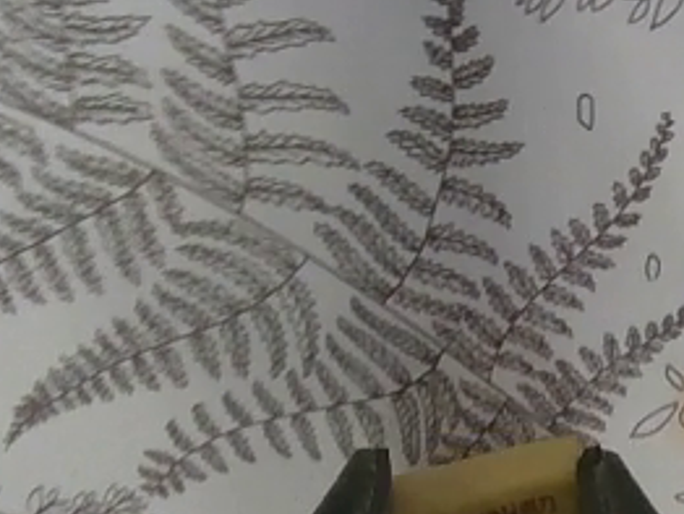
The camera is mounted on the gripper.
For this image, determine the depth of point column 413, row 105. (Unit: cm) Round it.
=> Around 14 cm.
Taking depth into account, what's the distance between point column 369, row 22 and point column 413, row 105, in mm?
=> I'd say 12 mm.
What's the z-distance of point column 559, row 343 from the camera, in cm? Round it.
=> 15 cm, roughly.
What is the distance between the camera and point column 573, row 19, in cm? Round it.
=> Roughly 14 cm.
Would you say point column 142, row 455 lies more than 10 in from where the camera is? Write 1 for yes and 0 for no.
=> 0
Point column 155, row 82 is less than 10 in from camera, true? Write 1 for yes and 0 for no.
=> 1
